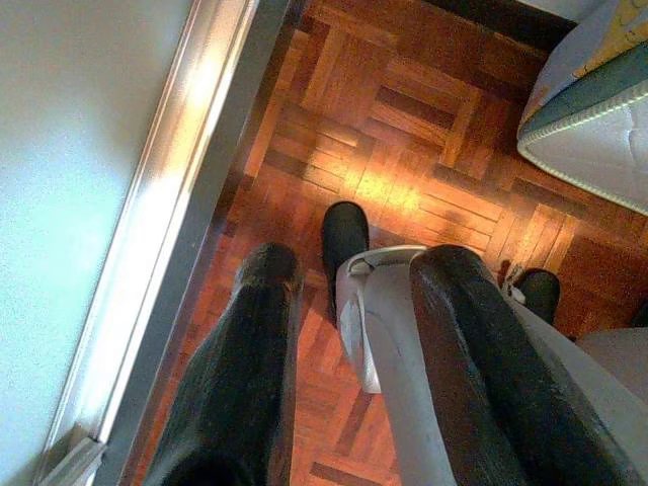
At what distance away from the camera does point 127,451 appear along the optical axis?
54.0cm

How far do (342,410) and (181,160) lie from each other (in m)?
0.502

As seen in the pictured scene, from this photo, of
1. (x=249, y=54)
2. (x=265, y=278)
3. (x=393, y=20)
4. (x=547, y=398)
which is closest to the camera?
(x=547, y=398)

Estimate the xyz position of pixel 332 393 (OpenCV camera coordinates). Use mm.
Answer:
(9, 260, 709)

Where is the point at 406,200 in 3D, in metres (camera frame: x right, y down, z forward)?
(0.124, -0.065, 0.650)

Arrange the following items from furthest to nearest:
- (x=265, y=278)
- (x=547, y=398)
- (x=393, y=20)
(x=393, y=20), (x=265, y=278), (x=547, y=398)

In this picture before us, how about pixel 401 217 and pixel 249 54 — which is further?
pixel 401 217

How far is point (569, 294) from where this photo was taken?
67.6cm

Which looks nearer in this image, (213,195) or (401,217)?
(213,195)

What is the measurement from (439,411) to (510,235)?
24.97 inches

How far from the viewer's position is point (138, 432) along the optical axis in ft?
1.784

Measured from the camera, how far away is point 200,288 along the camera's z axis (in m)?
0.653

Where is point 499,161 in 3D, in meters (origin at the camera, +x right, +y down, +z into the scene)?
(0.269, -0.126, 0.642)

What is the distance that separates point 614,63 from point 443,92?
278mm

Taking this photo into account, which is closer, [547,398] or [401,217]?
[547,398]

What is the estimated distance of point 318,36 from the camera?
61.0cm

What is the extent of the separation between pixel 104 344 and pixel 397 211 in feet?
1.452

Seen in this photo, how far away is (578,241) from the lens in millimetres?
661

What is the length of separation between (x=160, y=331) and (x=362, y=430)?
40.4 cm

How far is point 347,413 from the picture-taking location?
2.358ft

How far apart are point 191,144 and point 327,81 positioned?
10.55 inches

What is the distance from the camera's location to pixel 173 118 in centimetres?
42.8

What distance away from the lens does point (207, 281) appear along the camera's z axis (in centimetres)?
66.5
